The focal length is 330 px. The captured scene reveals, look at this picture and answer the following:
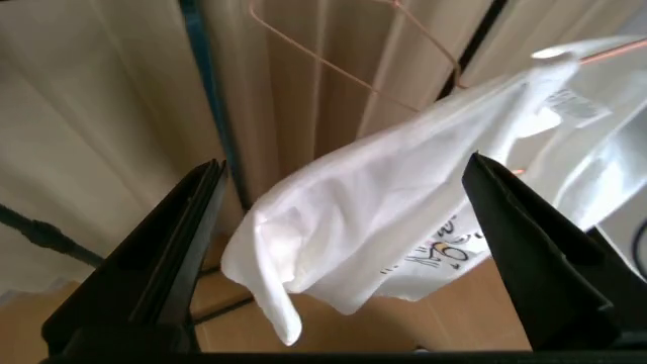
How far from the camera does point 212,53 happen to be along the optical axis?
1.926ft

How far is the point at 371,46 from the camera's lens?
0.72m

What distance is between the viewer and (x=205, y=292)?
127.2 cm

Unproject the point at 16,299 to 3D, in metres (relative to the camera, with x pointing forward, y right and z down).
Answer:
(1.236, -1.153, 0.442)

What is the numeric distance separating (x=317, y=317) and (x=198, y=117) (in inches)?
35.15

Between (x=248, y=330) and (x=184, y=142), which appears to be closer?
(x=184, y=142)

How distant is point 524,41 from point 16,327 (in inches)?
75.35

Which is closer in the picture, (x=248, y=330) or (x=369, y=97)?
(x=369, y=97)

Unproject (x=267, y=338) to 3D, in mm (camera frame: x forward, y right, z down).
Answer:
(1205, -196, 572)

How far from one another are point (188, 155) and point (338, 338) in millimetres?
861

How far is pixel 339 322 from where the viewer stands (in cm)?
125.2

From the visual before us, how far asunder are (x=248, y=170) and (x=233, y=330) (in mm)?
646

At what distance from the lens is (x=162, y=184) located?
87.3cm

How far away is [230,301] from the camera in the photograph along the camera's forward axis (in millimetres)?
1262

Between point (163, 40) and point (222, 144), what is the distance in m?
0.32

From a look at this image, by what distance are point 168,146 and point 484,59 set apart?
84.4 cm

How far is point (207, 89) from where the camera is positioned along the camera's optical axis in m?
0.65

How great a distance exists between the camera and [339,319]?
4.117ft

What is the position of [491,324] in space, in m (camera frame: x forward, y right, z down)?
(1.294, 0.681, 0.560)

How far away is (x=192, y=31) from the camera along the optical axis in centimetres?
53.7
